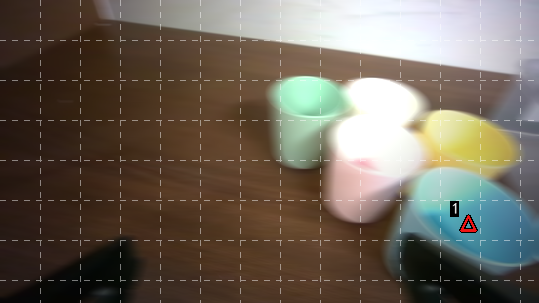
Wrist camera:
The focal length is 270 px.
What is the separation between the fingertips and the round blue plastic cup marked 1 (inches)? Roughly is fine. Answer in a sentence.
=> The distance separating the round blue plastic cup marked 1 from the fingertips is 8 inches.
